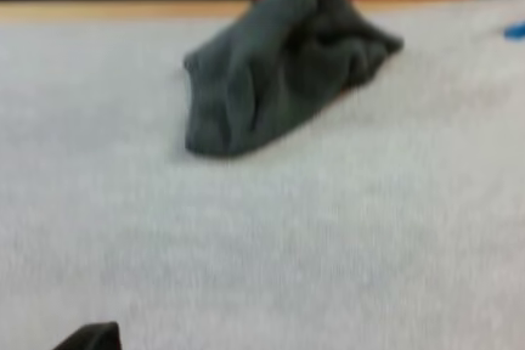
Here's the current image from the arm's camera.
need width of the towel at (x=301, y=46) My estimate is 97 millimeters.
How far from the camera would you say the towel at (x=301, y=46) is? 583 millimeters.
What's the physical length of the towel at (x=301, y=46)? Probably 173 millimeters.
